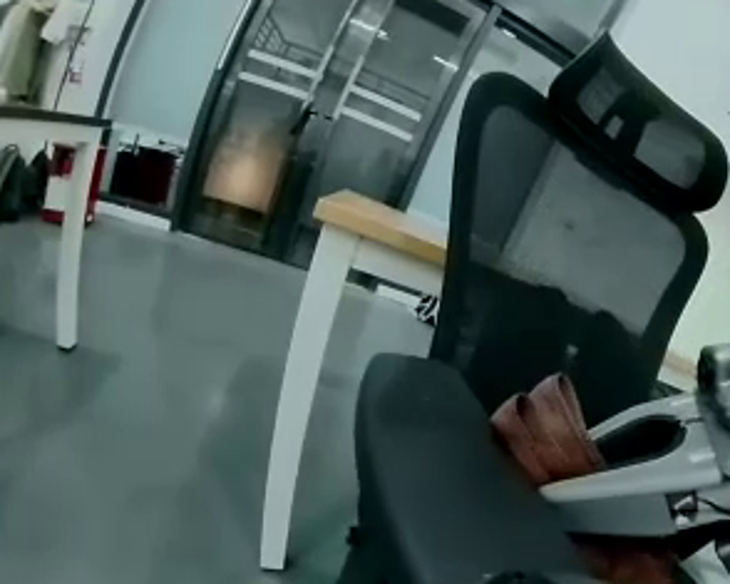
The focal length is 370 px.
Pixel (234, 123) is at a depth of 289.3 centimeters.
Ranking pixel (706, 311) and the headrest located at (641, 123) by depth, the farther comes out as pixel (706, 311).
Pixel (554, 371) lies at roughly 46.8 centimeters from the camera.
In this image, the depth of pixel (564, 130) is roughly 45.9 centimeters.
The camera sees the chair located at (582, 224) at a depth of 46.9 centimeters.
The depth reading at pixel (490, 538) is 11.6 centimeters.
